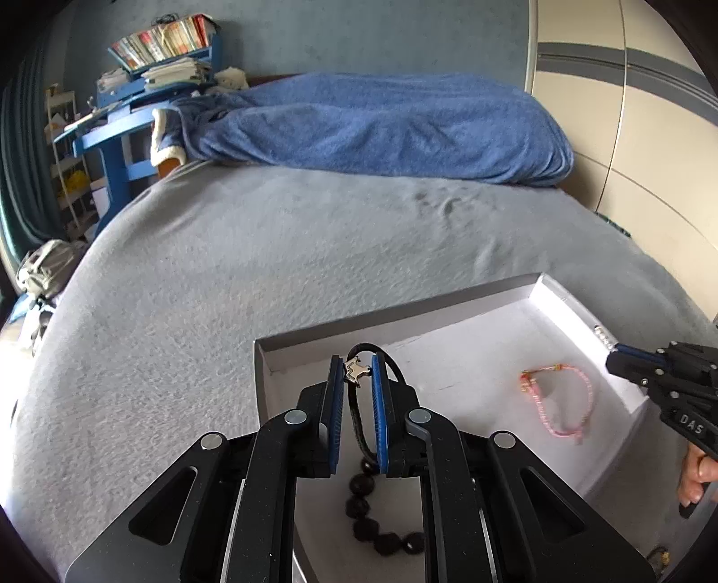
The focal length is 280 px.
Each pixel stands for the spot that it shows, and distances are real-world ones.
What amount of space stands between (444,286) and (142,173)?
5.561 feet

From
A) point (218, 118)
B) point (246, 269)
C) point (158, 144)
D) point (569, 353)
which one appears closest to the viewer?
point (569, 353)

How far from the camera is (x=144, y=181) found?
1185 millimetres

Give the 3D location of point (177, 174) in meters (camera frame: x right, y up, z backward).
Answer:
(-0.448, 0.303, -0.527)

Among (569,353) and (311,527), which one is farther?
(569,353)

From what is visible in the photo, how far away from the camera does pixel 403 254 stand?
341 millimetres

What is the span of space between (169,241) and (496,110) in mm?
977

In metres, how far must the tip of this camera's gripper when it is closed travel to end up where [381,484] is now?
0.076

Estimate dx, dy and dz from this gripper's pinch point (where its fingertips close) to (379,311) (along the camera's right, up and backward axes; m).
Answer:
(0.015, 0.024, -0.070)

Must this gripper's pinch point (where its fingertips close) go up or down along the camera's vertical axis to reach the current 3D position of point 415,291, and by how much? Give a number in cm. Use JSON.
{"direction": "up", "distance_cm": 4.1}

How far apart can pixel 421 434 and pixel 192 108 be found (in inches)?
38.06

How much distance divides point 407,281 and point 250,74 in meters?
1.517

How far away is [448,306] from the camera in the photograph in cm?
22.5

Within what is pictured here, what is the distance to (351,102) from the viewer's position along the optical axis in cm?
76.5

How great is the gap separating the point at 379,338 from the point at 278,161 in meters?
0.662

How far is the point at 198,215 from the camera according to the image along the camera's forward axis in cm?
40.8

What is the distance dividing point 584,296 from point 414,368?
29.9 centimetres

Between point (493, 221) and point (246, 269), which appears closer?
point (246, 269)

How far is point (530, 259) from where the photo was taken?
36.1 centimetres

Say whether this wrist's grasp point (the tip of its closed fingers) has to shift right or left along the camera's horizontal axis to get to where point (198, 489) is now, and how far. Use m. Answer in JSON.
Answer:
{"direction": "left", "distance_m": 0.036}

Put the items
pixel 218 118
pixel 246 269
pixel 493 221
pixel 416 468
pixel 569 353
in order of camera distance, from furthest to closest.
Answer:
1. pixel 218 118
2. pixel 493 221
3. pixel 246 269
4. pixel 569 353
5. pixel 416 468

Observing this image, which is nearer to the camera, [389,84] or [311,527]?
[311,527]

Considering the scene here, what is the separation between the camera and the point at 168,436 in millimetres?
139

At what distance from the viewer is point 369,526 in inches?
4.23

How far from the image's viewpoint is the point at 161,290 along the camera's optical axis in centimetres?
25.5

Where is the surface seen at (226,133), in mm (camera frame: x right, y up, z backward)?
(-372, 456, -611)

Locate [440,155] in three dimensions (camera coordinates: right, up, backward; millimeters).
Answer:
(234, 408, -701)
